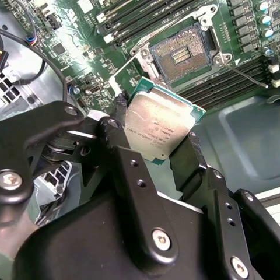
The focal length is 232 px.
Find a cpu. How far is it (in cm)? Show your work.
Position in the image: (164, 125)
Edge pixels: (127, 108), (183, 139)
Size in pixels = √((183 - 127)² + (139 - 108)²) = 64 px
Real size ≈ 4.2 cm
Depth = focal length · real size / size in pixels = 232 · 4.2 / 64 = 15.2 cm
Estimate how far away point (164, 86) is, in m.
0.29
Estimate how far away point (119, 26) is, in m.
0.25
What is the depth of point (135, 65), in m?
0.28
